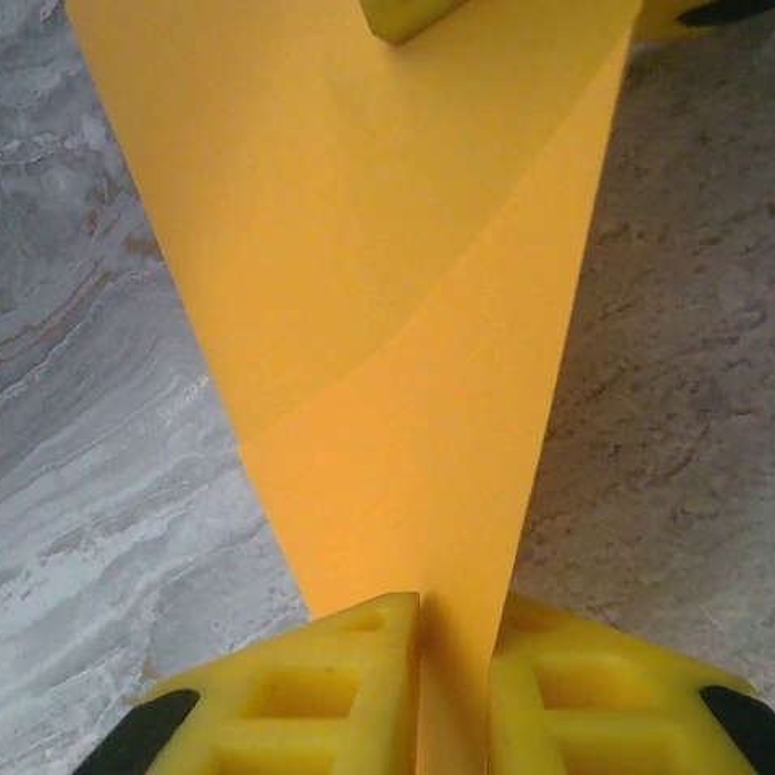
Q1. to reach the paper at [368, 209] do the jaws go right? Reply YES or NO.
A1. NO

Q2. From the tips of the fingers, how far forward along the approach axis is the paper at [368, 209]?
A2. 39 millimeters

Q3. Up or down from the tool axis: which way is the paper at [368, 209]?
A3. up

